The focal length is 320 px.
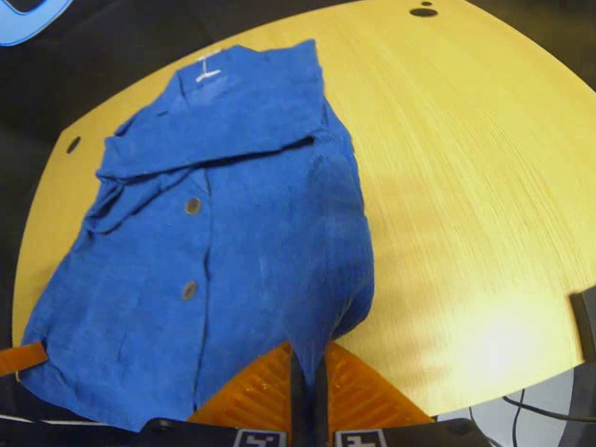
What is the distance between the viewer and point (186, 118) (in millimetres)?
385

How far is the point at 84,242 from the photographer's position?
1.129ft

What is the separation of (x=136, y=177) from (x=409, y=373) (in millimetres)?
373

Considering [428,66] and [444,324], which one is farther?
[428,66]

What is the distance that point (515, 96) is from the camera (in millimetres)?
273

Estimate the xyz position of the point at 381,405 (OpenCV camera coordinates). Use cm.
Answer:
(2.8, 7.0, 8.4)

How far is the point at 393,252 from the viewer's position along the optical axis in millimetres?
239

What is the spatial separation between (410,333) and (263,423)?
0.533ft

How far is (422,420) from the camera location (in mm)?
73

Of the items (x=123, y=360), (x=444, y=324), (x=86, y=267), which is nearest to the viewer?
(x=444, y=324)

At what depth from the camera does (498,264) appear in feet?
0.675

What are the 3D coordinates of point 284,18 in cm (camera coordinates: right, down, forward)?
(-3.3, -52.4, 54.7)

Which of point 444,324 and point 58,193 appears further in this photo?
point 58,193

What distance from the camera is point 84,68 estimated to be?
0.524 m

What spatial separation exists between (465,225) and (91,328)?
416 millimetres

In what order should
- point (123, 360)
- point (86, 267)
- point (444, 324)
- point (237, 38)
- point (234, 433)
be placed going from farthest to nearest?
point (237, 38)
point (86, 267)
point (123, 360)
point (444, 324)
point (234, 433)

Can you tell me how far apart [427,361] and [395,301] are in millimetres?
60

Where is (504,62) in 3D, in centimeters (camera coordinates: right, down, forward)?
(29.4, -26.7, 30.8)

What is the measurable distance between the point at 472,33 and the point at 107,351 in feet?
2.426

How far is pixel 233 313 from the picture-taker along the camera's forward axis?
24.2 centimetres

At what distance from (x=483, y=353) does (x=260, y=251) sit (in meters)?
0.208

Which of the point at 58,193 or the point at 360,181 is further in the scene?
the point at 58,193

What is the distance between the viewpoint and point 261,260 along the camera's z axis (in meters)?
0.259
